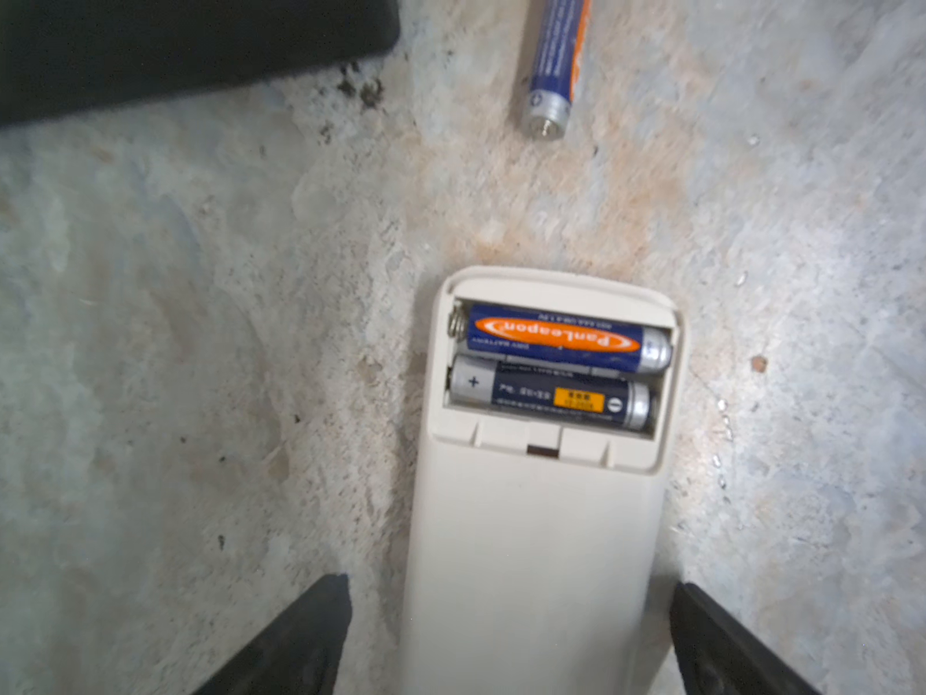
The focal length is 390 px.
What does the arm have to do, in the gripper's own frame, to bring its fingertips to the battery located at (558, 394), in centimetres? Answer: right: 1; up: 5; forward: 1
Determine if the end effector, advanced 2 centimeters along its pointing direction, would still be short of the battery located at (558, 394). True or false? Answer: False
